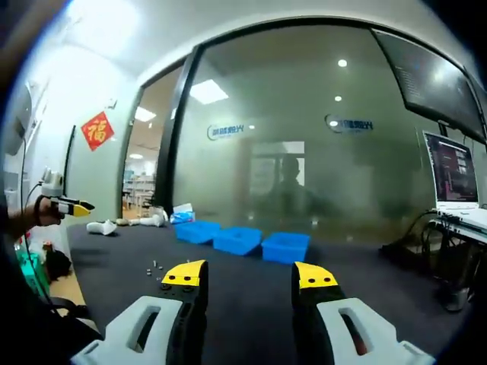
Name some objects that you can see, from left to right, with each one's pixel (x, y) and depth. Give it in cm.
1. blue and white packet: [184, 213]; 80.8 cm
2. blue plastic bin: [198, 232]; 50.7 cm
3. blue plastic bin: [240, 241]; 44.4 cm
4. blue plastic bin: [284, 248]; 39.0 cm

